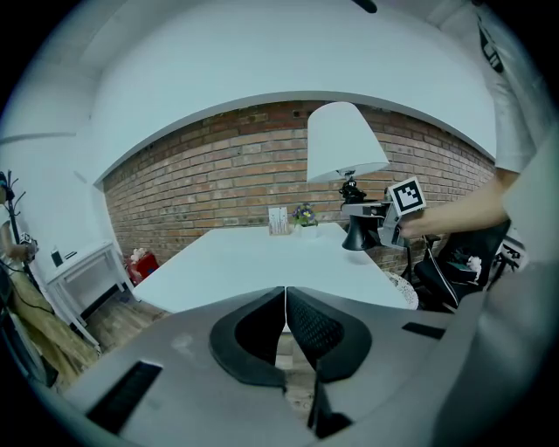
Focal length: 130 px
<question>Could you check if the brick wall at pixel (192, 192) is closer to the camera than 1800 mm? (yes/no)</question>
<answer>yes</answer>
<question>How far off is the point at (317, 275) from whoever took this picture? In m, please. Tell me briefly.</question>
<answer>The distance from the camera to the point at (317, 275) is 0.358 m.</answer>
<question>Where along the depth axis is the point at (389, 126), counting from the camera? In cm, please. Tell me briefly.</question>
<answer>From the lens, the point at (389, 126) is about 55.2 cm away.</answer>
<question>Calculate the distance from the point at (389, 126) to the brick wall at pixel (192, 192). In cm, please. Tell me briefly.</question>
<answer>Going straight from the point at (389, 126) to the brick wall at pixel (192, 192) covers 130.2 cm.</answer>
